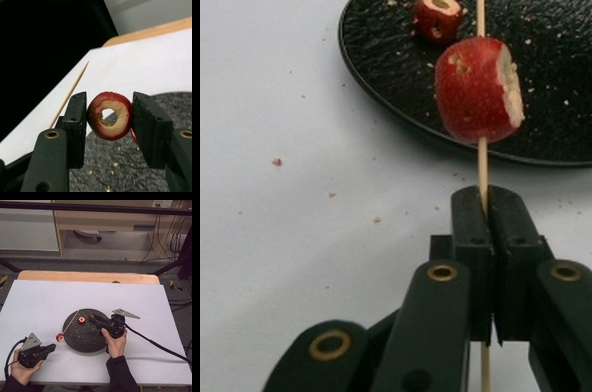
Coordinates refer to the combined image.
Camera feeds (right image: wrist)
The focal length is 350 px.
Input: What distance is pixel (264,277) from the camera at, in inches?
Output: 5.5
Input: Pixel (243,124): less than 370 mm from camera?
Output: yes
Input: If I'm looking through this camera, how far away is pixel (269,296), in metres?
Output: 0.136
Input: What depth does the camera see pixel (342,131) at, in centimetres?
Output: 18.6
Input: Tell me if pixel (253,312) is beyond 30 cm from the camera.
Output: no
